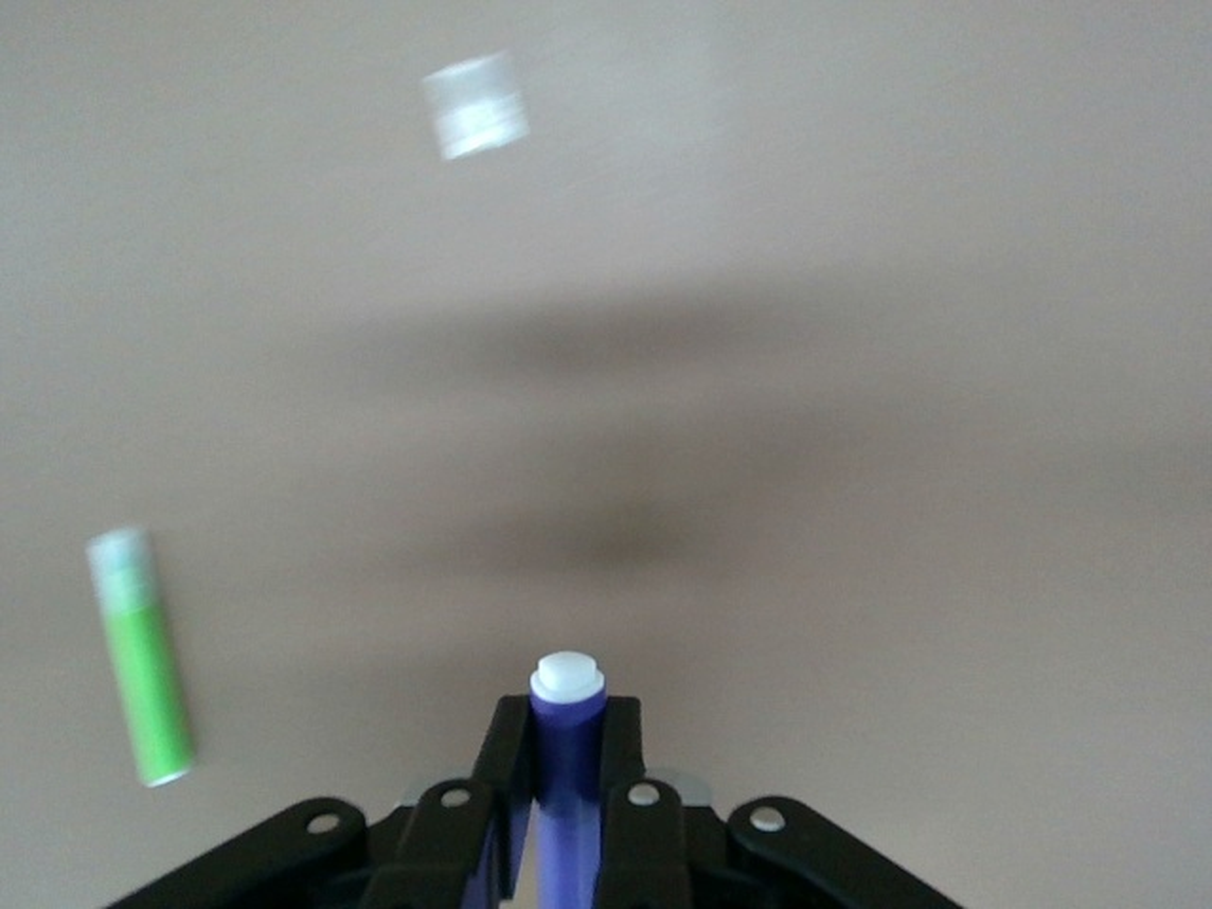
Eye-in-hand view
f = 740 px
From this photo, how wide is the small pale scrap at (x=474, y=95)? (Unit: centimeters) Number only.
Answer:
3.3
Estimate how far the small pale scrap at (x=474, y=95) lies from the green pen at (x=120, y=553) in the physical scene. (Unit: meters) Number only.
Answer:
0.251
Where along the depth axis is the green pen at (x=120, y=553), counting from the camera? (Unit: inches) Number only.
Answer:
12.8
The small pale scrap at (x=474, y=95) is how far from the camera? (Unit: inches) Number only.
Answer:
10.5
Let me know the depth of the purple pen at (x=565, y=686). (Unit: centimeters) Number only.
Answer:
14.5
